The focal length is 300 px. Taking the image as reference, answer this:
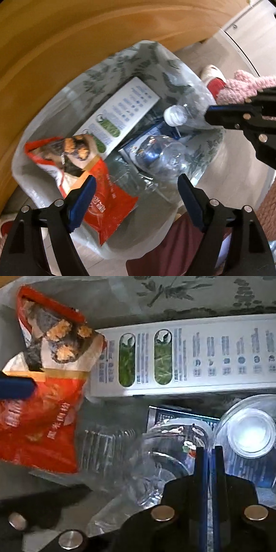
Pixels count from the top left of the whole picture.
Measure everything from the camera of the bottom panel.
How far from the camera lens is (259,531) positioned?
72mm

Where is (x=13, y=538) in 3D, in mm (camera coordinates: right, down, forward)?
(-55, 52, 109)

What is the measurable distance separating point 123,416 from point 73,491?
16.3cm

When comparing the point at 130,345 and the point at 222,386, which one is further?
the point at 130,345

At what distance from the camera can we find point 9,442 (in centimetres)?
20.6

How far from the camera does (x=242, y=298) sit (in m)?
0.223

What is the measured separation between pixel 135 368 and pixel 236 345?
9.8cm

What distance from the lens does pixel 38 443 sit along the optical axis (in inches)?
8.71

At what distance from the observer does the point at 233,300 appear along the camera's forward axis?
228 millimetres

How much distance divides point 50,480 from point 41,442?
0.052m

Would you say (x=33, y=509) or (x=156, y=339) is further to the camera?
(x=156, y=339)

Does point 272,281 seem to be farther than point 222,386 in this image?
No

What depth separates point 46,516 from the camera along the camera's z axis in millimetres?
131

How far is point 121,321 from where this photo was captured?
28.7 centimetres

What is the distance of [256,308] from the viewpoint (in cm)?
24.0

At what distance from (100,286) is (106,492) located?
0.172 meters

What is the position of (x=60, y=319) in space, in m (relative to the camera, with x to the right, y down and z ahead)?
(-0.064, -0.071, 0.219)
